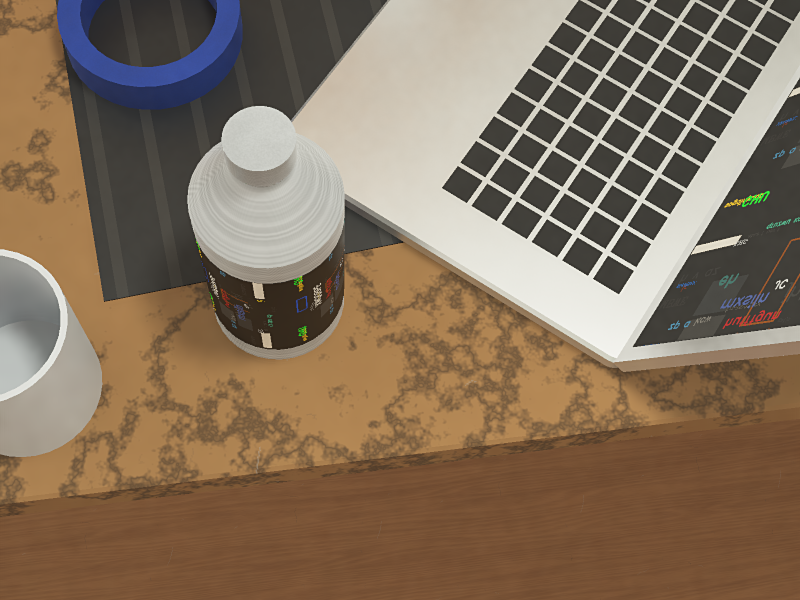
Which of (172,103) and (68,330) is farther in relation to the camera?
(172,103)

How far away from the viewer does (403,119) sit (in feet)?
2.25

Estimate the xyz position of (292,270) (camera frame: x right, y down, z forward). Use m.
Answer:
(-0.047, -0.013, 0.541)

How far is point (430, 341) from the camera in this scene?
65.2 cm

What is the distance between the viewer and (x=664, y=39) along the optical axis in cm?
71.4

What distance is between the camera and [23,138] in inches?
27.02

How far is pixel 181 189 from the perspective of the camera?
67.8 cm

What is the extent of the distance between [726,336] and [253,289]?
0.709ft

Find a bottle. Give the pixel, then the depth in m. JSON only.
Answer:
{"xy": [270, 235], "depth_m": 0.524}

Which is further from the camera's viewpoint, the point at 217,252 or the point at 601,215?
the point at 601,215

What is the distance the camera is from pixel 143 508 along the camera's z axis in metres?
1.36

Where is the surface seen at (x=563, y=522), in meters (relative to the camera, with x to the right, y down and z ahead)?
(0.181, 0.247, 1.371)

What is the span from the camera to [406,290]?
2.172 ft

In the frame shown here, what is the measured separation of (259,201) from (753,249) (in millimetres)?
246

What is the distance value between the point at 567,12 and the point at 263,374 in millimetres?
277

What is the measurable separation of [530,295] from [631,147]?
0.11m

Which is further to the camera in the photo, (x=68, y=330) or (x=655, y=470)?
(x=655, y=470)

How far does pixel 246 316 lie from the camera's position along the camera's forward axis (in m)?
0.59
